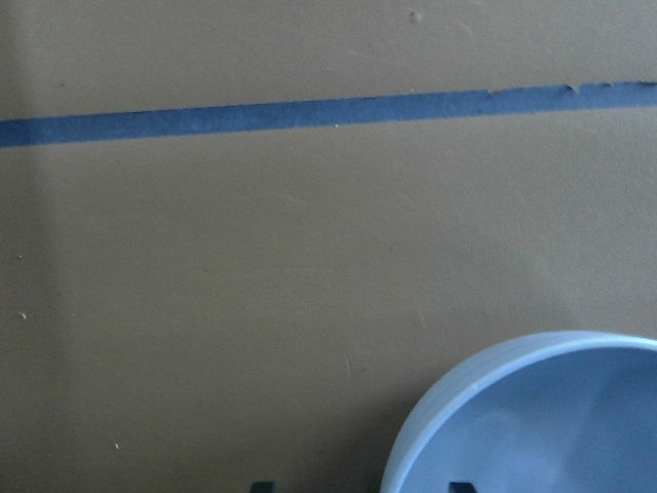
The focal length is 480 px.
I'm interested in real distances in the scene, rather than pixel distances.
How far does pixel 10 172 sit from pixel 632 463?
268 mm

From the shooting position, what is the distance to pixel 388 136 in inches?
7.25

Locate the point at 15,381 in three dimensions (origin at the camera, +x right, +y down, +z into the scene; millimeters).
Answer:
(-124, 52, 188)

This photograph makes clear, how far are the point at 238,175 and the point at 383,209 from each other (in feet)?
0.189

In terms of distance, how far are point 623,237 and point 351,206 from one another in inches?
4.38

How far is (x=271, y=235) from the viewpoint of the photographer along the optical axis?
7.34 inches

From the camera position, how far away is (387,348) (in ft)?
0.635

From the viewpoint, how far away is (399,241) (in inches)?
7.44

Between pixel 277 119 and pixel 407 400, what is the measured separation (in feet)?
0.405

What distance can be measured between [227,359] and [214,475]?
0.049 metres

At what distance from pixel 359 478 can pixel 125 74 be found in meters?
0.185

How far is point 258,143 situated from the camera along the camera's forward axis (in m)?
0.182

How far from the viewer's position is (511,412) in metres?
0.188

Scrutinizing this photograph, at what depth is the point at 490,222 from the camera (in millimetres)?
190

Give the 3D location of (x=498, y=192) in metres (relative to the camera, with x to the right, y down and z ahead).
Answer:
(0.067, -0.022, 0.189)

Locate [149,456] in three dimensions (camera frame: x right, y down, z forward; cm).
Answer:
(-7.3, 8.4, 19.4)

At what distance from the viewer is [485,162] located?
0.187 metres

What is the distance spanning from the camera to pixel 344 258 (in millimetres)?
189
